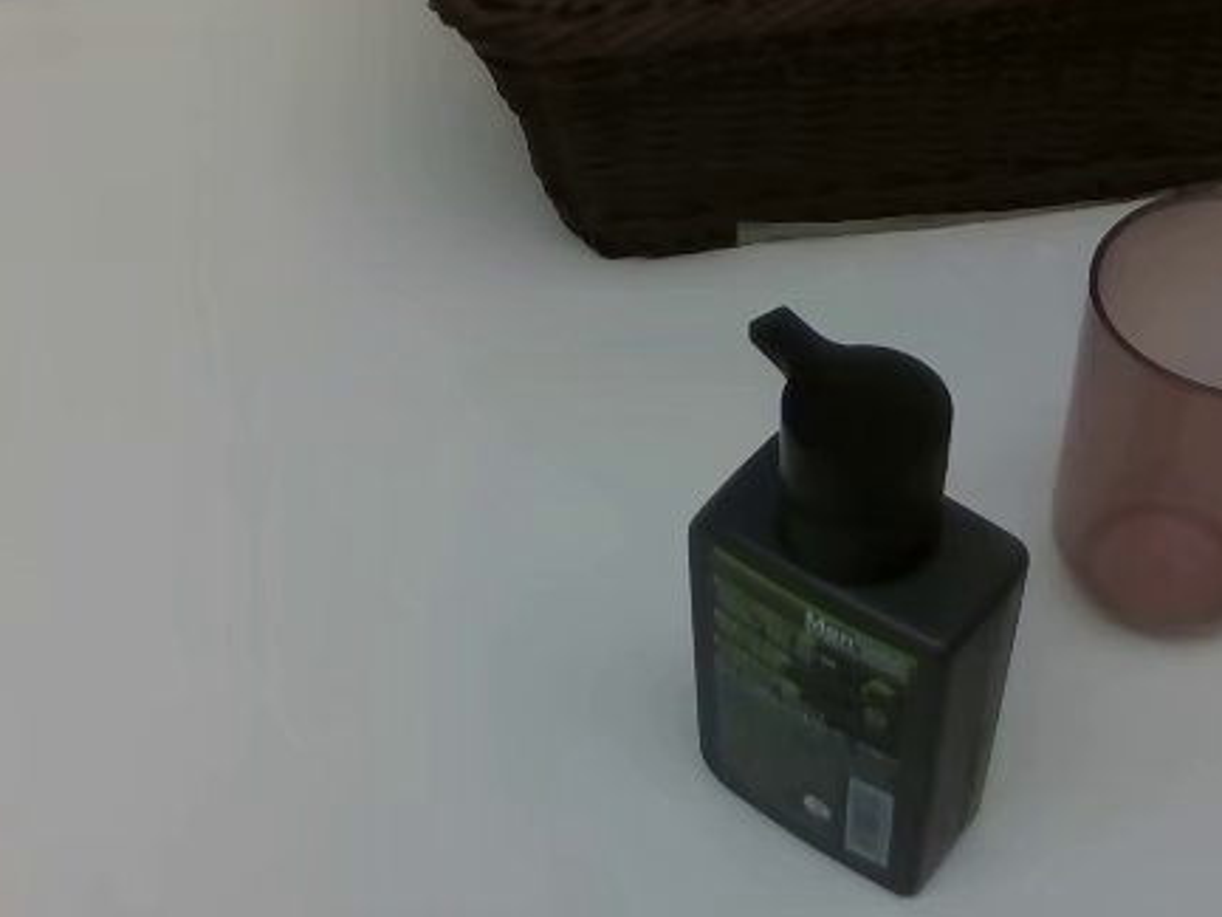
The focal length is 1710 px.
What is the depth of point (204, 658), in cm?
44.8
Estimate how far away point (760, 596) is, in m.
0.339
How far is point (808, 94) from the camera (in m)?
0.484
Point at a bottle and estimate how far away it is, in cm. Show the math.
Position in the image: (856, 599)
Edge pixels: (694, 570), (1014, 636)
Size in the image = √((1014 - 694)² + (636 - 570)²) = 327 px
True size ≈ 6.6 cm
Depth = focal length · true size / size in the image = 1710 · 6.6 / 327 = 34.5 cm
